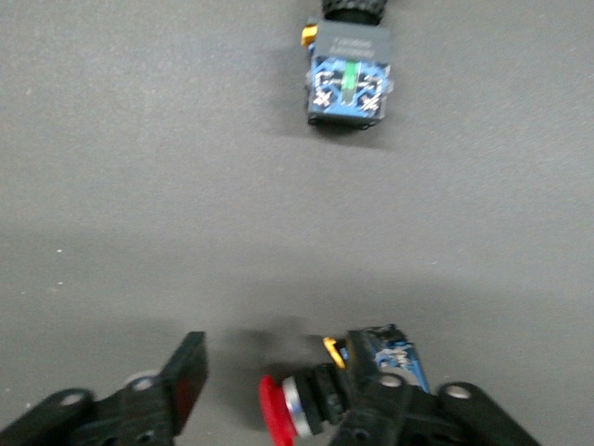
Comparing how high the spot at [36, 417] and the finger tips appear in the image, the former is lower.
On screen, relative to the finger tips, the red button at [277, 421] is lower.
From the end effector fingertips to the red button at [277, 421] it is 1.1 inches.
